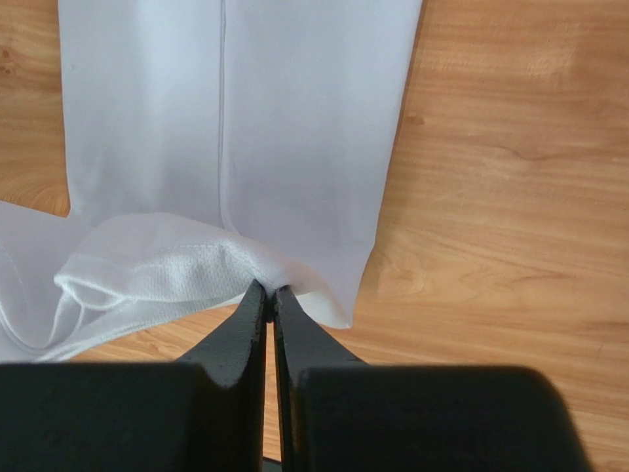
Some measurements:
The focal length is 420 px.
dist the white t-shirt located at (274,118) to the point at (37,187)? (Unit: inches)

It comes to 7.6 in.

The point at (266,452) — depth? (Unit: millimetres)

The depth is 78 mm.

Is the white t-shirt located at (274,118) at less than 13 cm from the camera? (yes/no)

No.

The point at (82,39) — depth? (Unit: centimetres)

About 25.6 cm from the camera.

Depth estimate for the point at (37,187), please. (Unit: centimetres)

29.7 cm from the camera.

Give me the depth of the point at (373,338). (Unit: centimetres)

About 27.7 cm.

